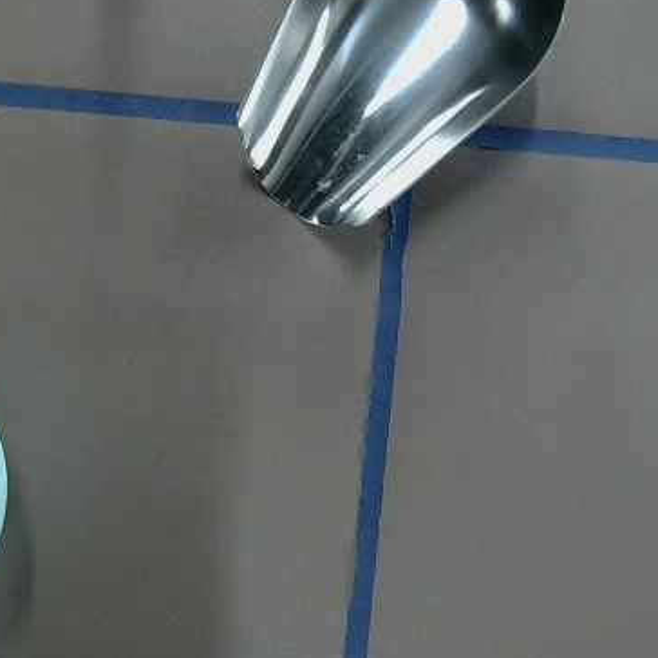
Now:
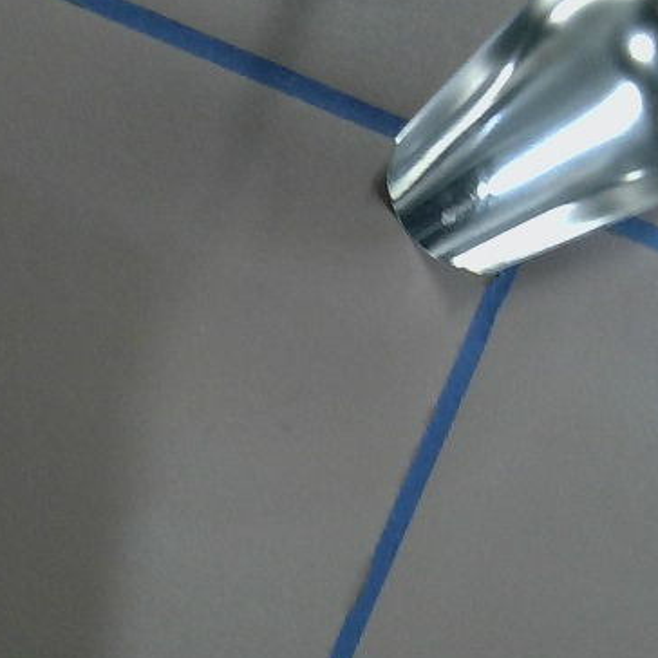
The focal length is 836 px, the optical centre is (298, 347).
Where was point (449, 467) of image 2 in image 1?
[403, 427]
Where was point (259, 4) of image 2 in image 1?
[87, 44]
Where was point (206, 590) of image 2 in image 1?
[199, 617]
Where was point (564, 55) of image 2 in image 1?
out of view
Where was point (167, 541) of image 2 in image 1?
[146, 578]
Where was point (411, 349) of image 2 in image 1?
[329, 322]
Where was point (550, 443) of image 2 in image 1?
[499, 375]
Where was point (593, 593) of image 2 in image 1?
[595, 516]
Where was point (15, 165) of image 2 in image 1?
out of view
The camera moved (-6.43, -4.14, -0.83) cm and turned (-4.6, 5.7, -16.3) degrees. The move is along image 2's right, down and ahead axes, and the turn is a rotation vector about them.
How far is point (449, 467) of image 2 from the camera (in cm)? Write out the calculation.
In image 1: (403, 427)
Lens distortion: small
Without the rotation = (403, 427) rotated by (4.6, -5.7, 16.3) degrees = (303, 374)
Parallax in x = 303 - 449 = -146 px
Pixels from centre = 303 - 298 = 5 px
Depth = (focal length * move right - pixels from centre * move ahead) / parallax = (836 * (-6.43) - 5 * (-0.83)) / (-146) = (-5375.48 - (-4.15)) / (-146) = -5371.33 / (-146) = 36.8 cm
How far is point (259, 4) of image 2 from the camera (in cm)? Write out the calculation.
In image 1: (87, 44)
Lens distortion: small
Without the rotation = (87, 44) rotated by (4.6, -5.7, 16.3) degrees = (98, -106)
Parallax in x = 98 - 259 = -161 px
Pixels from centre = 98 - 298 = -200 px
Depth = (focal length * move right - pixels from centre * move ahead) / parallax = (836 * (-6.43) - (-200) * (-0.83)) / (-161) = (-5375.48 - 166) / (-161) = -5541.48 / (-161) = 34.4 cm
